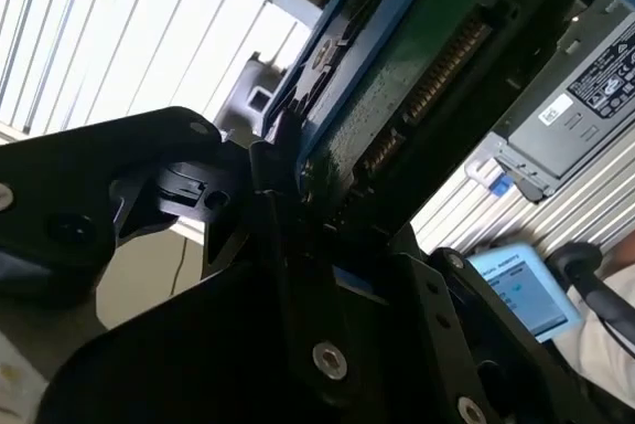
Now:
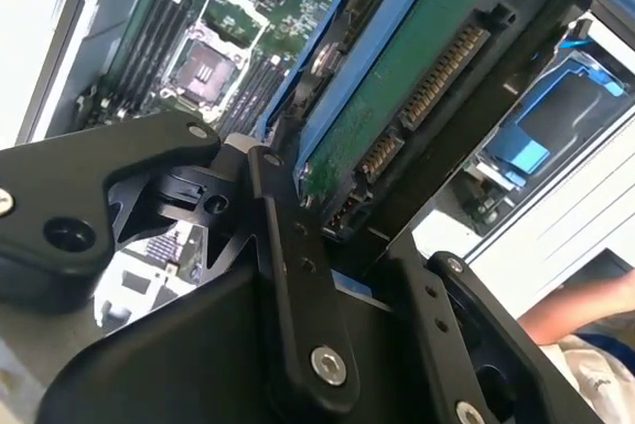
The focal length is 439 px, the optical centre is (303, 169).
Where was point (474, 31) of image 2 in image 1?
moved
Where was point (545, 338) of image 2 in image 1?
out of view
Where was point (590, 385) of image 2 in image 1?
out of view
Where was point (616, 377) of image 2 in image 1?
out of view
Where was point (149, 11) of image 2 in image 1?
out of view
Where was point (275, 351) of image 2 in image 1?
on the gripper
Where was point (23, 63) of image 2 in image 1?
out of view
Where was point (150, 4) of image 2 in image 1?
out of view
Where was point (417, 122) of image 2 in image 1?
moved
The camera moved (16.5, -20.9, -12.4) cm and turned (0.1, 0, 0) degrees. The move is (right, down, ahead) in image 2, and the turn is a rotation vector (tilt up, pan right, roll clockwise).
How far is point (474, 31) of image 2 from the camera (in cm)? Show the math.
Same point in image 1: it moved, so can't triangulate
Depth by eye: about 9.0 cm
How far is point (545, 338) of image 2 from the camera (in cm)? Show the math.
Same point in image 1: out of view, so can't triangulate
Depth by eye: about 91.2 cm
